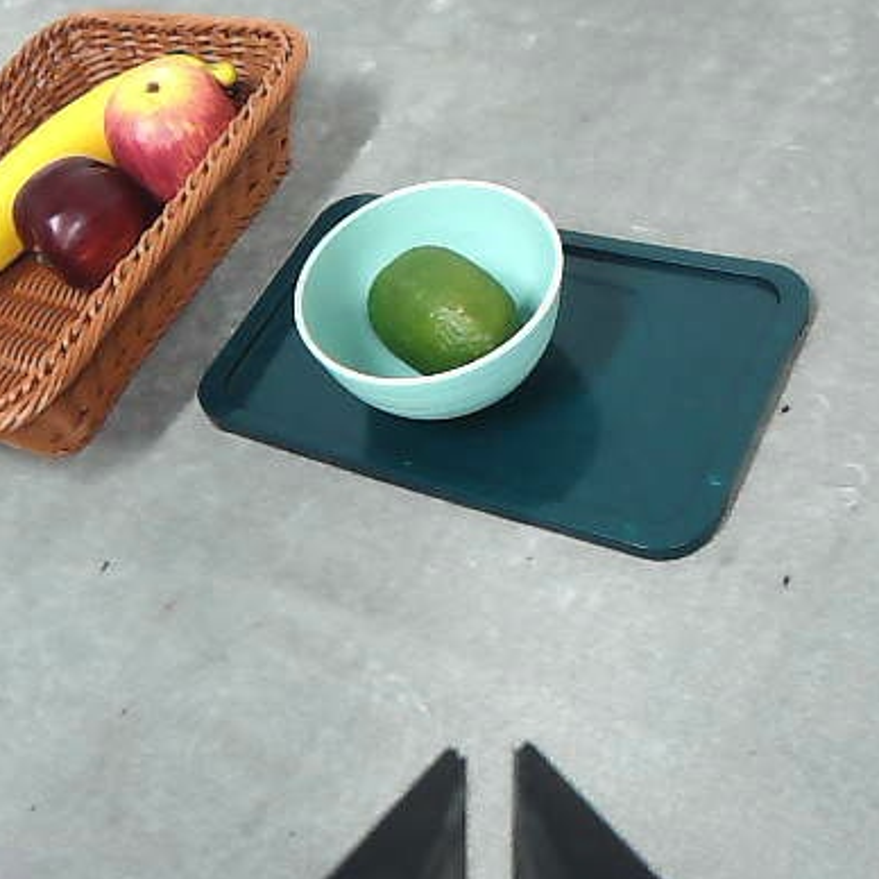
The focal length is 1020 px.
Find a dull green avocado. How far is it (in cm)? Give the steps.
Location: (440, 309)
Endpoints: (395, 354), (481, 268)
Apparent size = √((481 - 395)² + (354 - 268)²) = 122 px
Physical size ≈ 5.4 cm
Distance from the camera = focal length · physical size / apparent size = 1020 · 5.4 / 122 = 45.1 cm
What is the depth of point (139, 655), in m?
0.44
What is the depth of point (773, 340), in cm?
45.4
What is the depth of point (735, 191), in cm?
52.0
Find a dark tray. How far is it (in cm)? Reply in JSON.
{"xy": [694, 429], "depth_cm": 44.3}
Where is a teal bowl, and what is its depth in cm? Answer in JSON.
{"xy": [327, 325], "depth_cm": 45.8}
